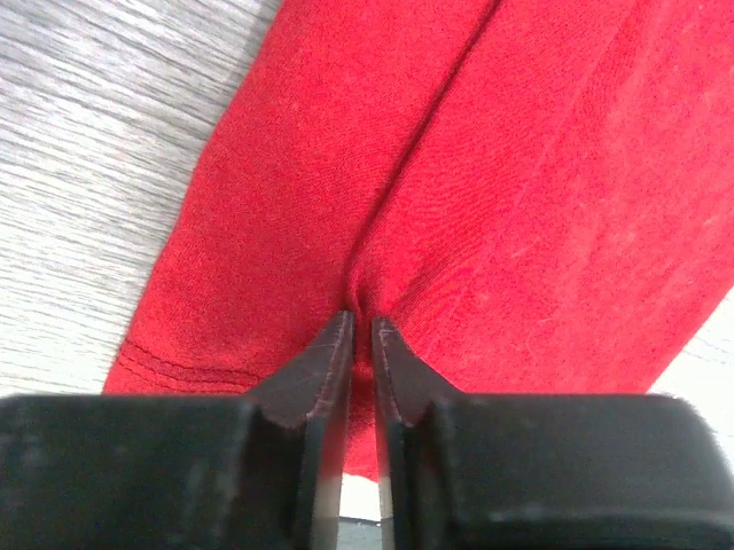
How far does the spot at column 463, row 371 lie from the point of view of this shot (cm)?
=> 17.0 cm
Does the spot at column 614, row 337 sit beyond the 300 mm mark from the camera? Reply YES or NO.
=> NO
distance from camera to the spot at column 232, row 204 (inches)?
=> 4.9 in
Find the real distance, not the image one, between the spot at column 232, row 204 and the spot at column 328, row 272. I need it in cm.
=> 3.5 cm
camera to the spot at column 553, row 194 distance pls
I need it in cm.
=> 15.3 cm
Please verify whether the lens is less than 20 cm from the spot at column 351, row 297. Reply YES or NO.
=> YES
